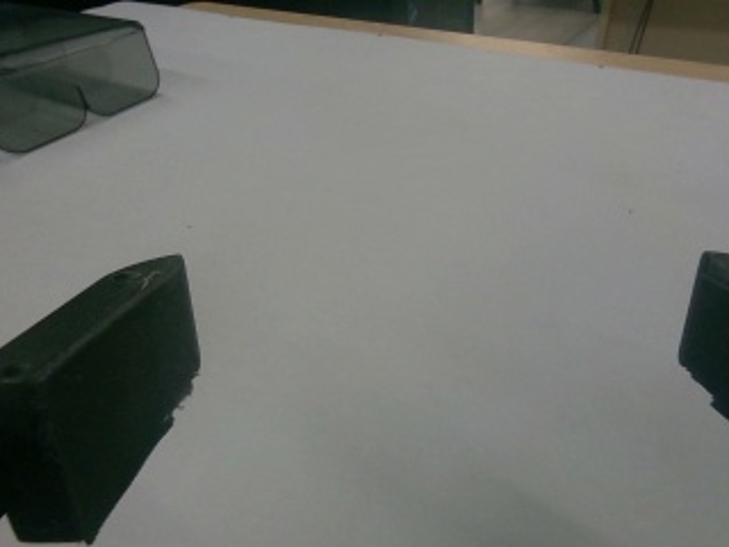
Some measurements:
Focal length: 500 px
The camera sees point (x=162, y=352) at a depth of 77 mm.
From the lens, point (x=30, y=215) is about 262 mm away.
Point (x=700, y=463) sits 129 mm from the camera.
